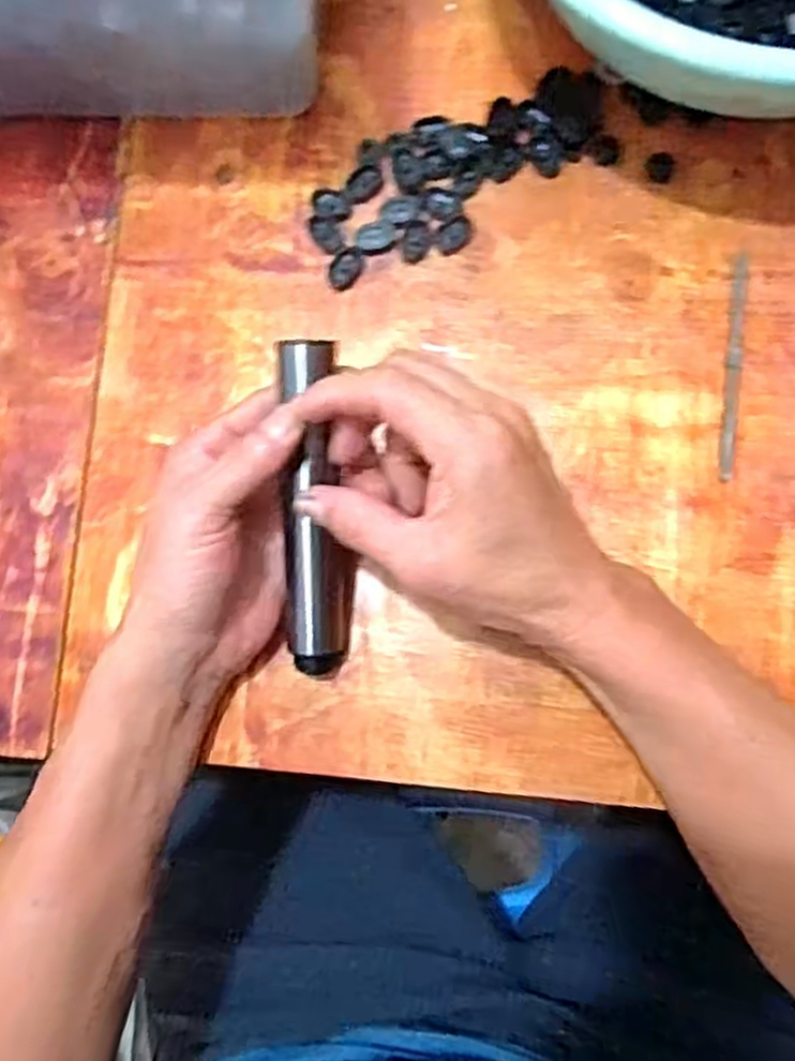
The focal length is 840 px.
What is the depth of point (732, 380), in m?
0.399
